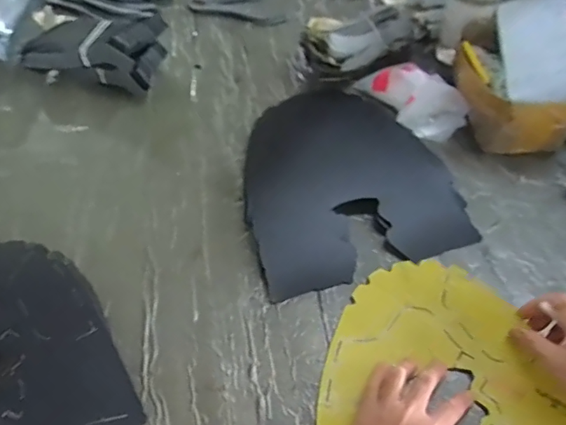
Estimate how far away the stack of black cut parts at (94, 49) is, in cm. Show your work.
Edge pixels: (21, 52), (167, 52)
Real size: about 21.8 cm
Size in the image = 167 - 21 = 146 px
Focal length: about 510 px
Depth = focal length * real size / size in the image = 510 * 21.8 / 146 = 76.2 cm
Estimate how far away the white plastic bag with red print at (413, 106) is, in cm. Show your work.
Edge pixels: (367, 75), (449, 137)
Real size: about 14.8 cm
Size in the image = sqrt((449 - 367)^2 + (137 - 75)^2) = 103 px
Depth = focal length * real size / size in the image = 510 * 14.8 / 103 = 73.3 cm
